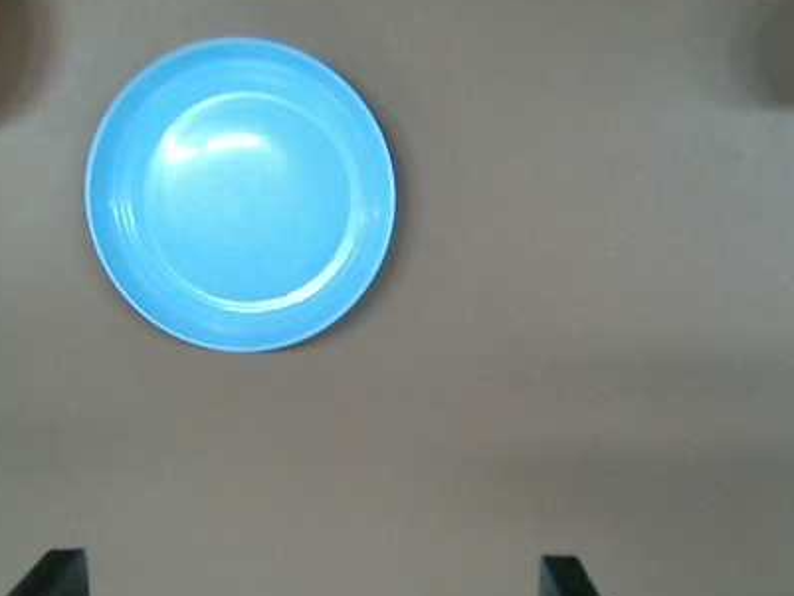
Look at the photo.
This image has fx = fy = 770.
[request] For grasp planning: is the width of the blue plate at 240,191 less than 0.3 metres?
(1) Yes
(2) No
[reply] 1
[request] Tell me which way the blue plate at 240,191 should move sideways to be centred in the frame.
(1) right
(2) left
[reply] 1
